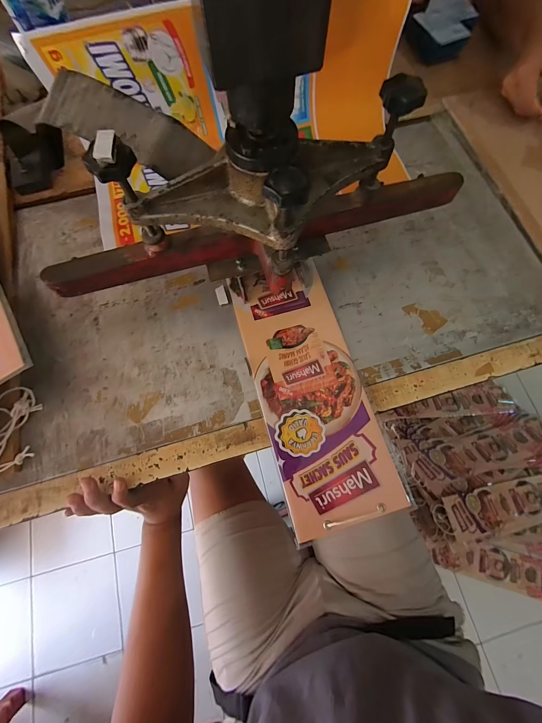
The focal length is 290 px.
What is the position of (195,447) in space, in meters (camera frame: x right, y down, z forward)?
(-0.089, 0.101, 0.335)

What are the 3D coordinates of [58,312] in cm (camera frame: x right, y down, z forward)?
(-28.6, -6.5, 38.5)

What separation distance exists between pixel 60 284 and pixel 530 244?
24.46 inches

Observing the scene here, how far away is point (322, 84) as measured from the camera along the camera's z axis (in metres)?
0.433

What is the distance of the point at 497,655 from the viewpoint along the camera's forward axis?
1.021 m

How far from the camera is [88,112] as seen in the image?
0.936 ft

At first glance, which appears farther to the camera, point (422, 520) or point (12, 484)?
point (422, 520)

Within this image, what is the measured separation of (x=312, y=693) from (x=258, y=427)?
0.924ft

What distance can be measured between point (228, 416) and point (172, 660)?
0.326m

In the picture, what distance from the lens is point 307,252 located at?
360 mm

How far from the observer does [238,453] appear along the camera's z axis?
33.4cm

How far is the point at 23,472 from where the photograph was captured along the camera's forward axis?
0.322 metres

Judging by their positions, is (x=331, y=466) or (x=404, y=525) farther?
(x=404, y=525)

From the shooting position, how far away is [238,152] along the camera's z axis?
22.7cm

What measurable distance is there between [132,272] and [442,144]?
0.530 m

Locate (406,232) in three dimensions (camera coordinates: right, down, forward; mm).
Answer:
(200, -191, 422)

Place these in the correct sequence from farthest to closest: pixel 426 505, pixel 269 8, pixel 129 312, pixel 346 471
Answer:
pixel 426 505, pixel 129 312, pixel 346 471, pixel 269 8

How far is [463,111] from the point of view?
1.584 feet

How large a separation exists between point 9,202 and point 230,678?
31.64 inches

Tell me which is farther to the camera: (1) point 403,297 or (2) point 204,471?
(2) point 204,471

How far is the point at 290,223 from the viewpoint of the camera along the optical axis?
24.0 centimetres

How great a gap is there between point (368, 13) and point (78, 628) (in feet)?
6.018

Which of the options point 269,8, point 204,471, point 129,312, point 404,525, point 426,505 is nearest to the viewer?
point 269,8
